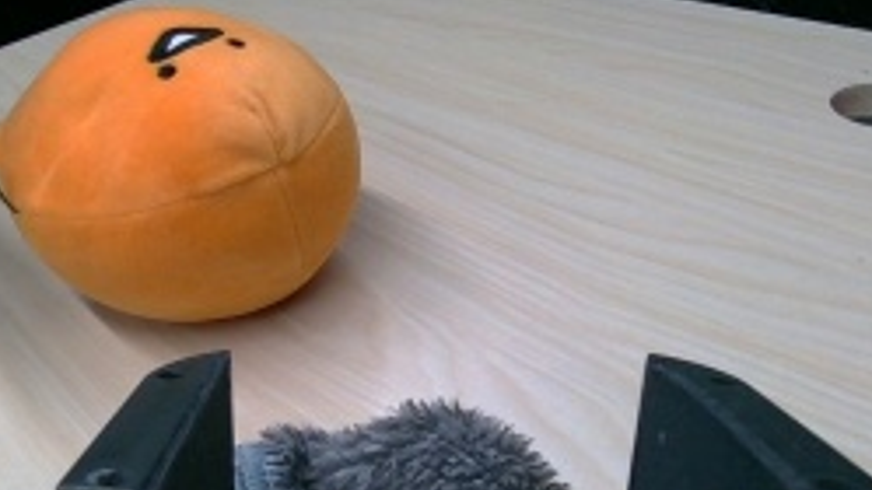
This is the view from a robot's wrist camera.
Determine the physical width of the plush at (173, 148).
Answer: About 4.4 inches.
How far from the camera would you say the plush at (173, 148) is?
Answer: About 9.2 inches.
